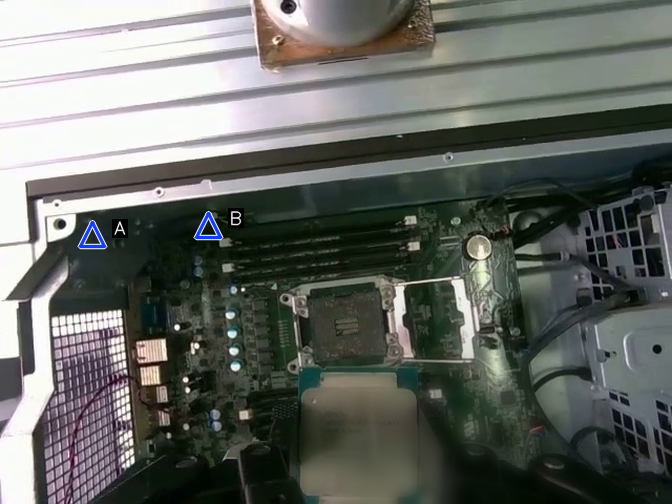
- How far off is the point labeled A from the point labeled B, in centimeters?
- 10.4 cm.
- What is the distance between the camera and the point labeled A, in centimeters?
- 23.2 cm.
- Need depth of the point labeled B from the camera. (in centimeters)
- 32.9 cm.
